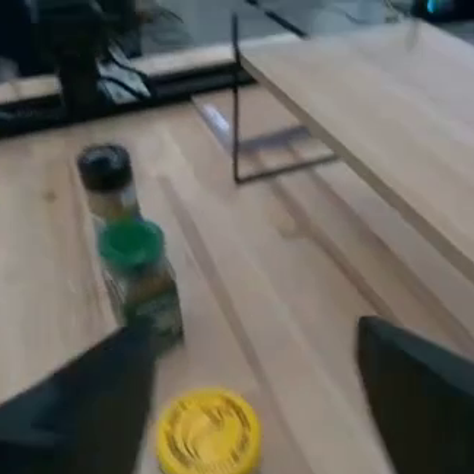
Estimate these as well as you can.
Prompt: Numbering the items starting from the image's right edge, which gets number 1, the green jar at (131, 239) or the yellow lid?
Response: the yellow lid

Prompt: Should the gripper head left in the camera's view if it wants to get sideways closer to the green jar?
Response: yes

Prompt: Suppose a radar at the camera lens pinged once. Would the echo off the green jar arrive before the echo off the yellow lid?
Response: no

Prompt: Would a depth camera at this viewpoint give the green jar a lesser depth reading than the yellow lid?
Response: no

